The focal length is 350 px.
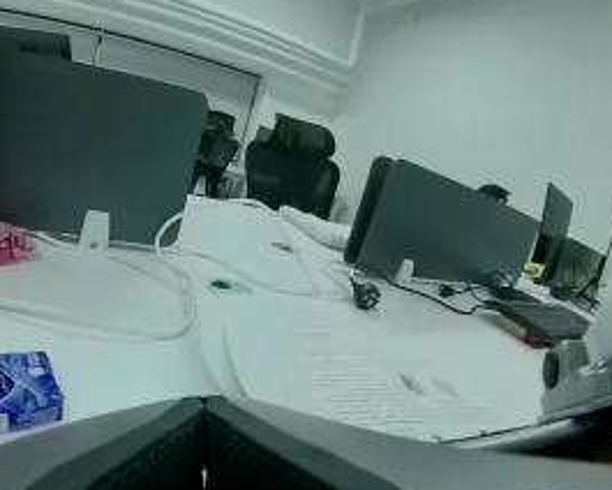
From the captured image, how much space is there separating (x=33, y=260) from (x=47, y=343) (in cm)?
17.4

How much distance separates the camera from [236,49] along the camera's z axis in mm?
3103

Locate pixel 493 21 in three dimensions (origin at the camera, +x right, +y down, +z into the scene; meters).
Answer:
(1.655, -1.781, 2.615)

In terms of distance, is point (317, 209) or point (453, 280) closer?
point (453, 280)

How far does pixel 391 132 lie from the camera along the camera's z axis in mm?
3408

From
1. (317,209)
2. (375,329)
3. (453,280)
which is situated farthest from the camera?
(317,209)

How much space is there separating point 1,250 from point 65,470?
369 mm

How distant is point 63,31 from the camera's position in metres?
2.389

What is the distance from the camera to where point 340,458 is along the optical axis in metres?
0.077

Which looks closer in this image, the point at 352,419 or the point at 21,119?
the point at 352,419

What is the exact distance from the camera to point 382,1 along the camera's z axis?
3254 millimetres

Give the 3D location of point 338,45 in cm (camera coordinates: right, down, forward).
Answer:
(42.4, -206.1, 343.2)

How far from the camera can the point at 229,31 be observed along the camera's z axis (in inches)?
111.26

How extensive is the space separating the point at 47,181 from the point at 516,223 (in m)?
1.176

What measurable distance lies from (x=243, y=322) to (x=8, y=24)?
12.072 ft

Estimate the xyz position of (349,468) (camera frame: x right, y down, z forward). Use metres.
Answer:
(0.012, 0.049, 0.073)

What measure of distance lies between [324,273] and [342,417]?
42.3cm

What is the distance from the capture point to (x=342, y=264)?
32.28 inches

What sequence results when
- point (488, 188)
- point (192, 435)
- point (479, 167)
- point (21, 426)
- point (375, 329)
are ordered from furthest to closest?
1. point (479, 167)
2. point (488, 188)
3. point (375, 329)
4. point (21, 426)
5. point (192, 435)

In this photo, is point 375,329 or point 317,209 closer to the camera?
point 375,329

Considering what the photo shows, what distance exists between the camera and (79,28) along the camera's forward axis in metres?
2.477

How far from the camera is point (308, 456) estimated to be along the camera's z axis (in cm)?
7.7

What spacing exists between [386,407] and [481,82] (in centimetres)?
312.2
